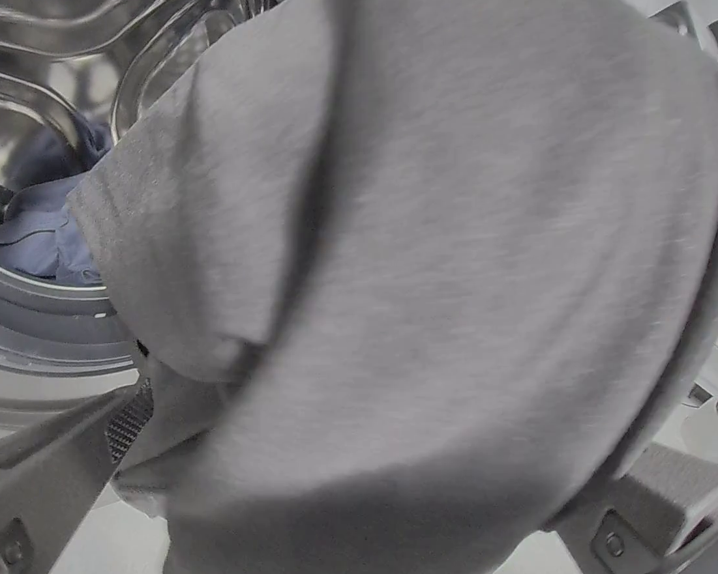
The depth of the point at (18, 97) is 21.8 cm.
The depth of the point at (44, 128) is 26.3 cm.
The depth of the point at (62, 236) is 26.9 cm.
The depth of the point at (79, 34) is 22.2 cm.
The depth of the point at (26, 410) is 18.0 cm.
